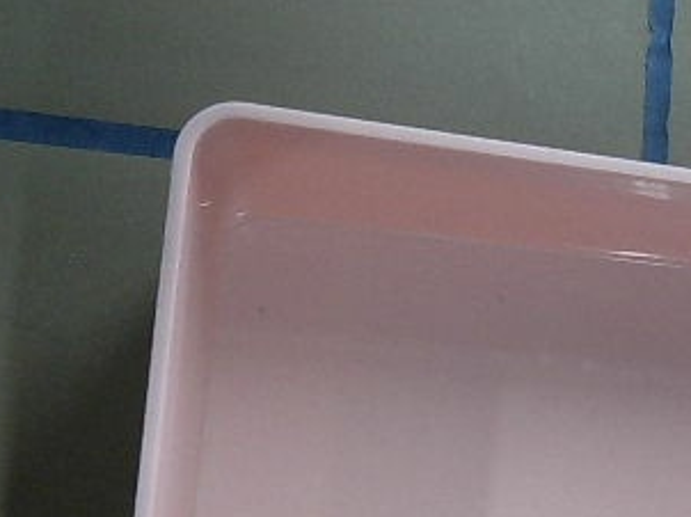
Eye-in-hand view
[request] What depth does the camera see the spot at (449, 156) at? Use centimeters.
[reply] approx. 27.9 centimeters
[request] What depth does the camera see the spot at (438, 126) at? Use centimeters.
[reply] approx. 37.7 centimeters
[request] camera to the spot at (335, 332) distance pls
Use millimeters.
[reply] approx. 362 millimeters
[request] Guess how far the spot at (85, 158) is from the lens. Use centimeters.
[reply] approx. 36.2 centimeters
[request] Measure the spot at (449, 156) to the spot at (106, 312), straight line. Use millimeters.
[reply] approx. 138 millimeters
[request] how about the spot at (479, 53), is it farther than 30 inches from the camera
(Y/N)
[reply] N
